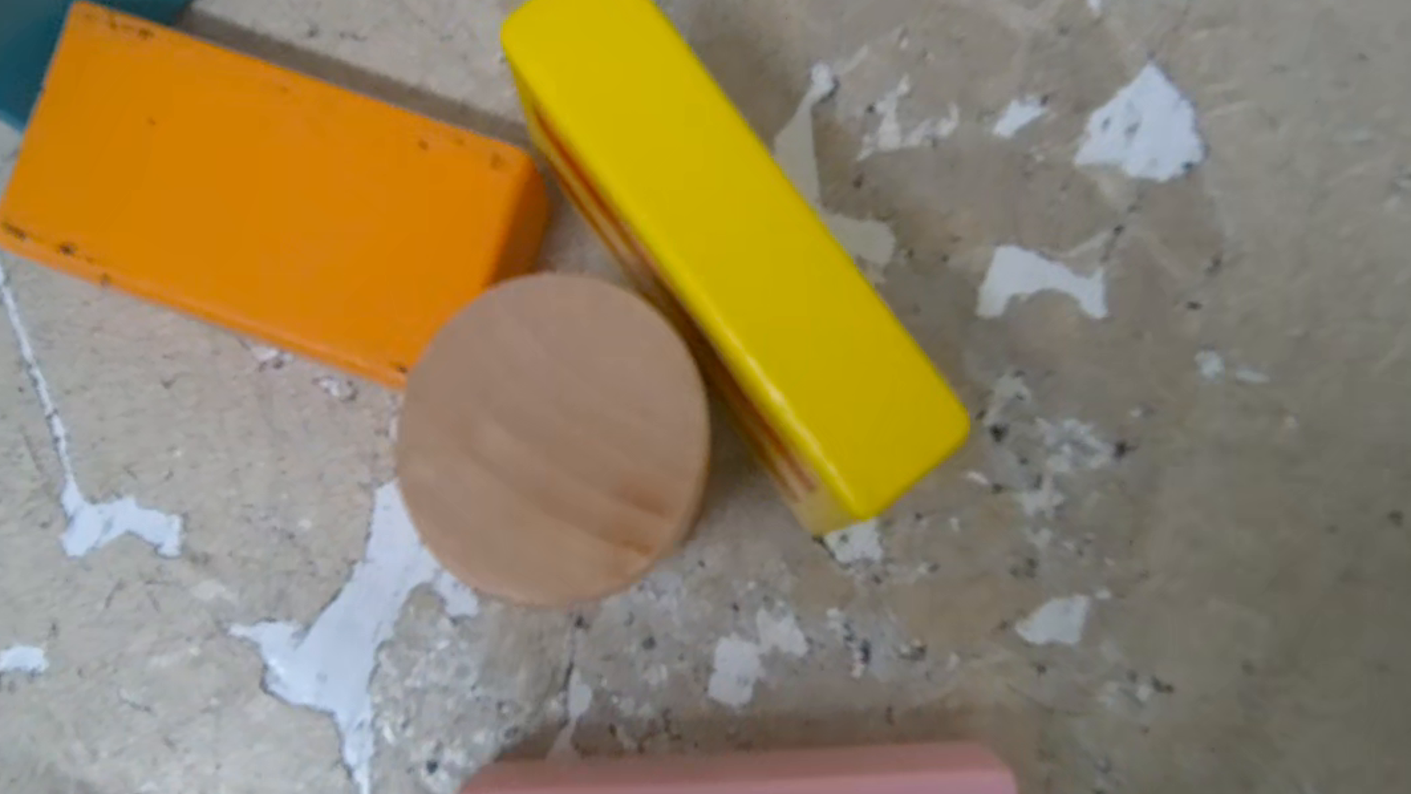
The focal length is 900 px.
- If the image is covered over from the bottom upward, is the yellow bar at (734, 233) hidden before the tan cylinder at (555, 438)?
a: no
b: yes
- a: no
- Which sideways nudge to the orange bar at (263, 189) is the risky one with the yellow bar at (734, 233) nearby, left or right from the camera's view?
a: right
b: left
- a: right
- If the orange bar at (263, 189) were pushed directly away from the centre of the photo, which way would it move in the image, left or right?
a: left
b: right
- a: left
